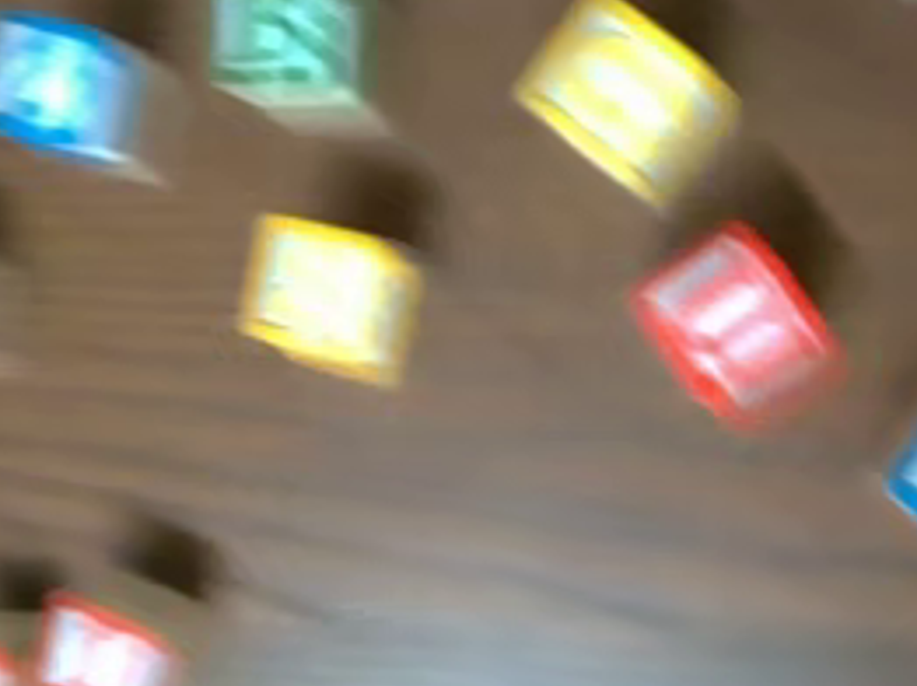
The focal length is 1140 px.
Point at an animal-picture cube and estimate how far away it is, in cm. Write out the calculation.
Pixel: (726, 313)
Edge pixels: (676, 375), (799, 288)
Size in pixels = √((799 - 676)² + (375 - 288)²) = 151 px
Real size ≈ 3.2 cm
Depth = focal length × real size / size in pixels = 1140 × 3.2 / 151 = 24.2 cm
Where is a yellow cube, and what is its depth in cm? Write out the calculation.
Pixel: (330, 306)
Edge pixels: (314, 365), (345, 233)
Size in pixels = √((345 - 314)² + (365 - 233)²) = 136 px
Real size ≈ 3.2 cm
Depth = focal length × real size / size in pixels = 1140 × 3.2 / 136 = 26.8 cm
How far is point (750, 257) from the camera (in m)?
0.244
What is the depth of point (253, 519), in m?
0.311
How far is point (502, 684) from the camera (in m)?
0.298
